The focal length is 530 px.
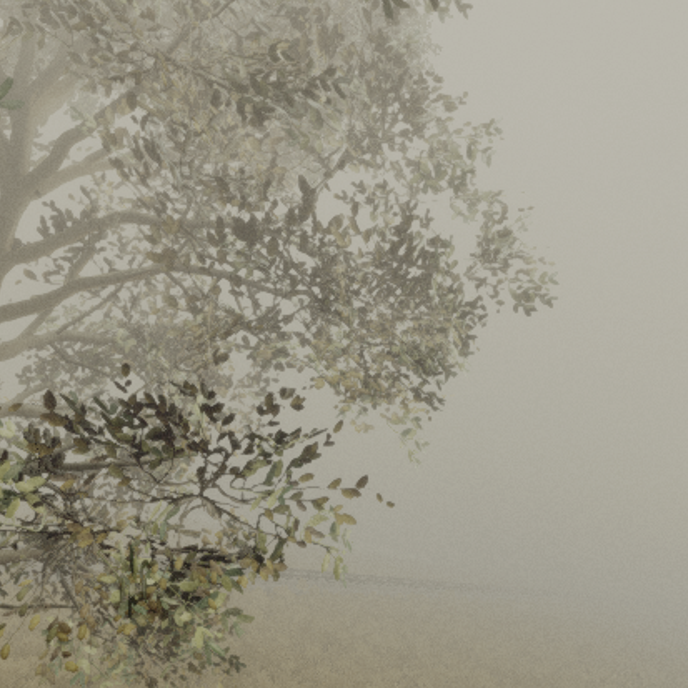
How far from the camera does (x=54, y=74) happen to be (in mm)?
8519

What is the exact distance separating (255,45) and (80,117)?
4015 mm

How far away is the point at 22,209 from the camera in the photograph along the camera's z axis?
8.65m

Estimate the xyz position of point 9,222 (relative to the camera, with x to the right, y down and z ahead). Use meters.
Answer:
(-5.04, -1.92, 8.47)

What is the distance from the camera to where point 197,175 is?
6.12 metres

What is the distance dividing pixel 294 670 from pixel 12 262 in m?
13.8

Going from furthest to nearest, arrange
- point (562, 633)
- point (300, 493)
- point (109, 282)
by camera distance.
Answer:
point (562, 633) > point (109, 282) > point (300, 493)

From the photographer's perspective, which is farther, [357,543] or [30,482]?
[357,543]

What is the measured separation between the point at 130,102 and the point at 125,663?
339 inches

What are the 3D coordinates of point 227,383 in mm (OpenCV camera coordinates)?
(-2605, 822, 12727)

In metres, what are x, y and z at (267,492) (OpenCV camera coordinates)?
(-0.75, 1.47, 5.74)

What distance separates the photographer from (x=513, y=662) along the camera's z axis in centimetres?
2318

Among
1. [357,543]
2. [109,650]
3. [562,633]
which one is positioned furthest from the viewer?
[357,543]

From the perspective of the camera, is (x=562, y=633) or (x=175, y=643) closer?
(x=175, y=643)

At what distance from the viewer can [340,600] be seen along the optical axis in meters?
29.2

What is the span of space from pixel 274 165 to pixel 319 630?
17.8 meters

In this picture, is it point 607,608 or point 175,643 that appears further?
point 607,608

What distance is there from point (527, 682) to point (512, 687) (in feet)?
7.61

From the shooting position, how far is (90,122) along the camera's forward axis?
25.3ft

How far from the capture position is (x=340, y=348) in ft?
24.5

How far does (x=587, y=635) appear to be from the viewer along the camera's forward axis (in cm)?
3417
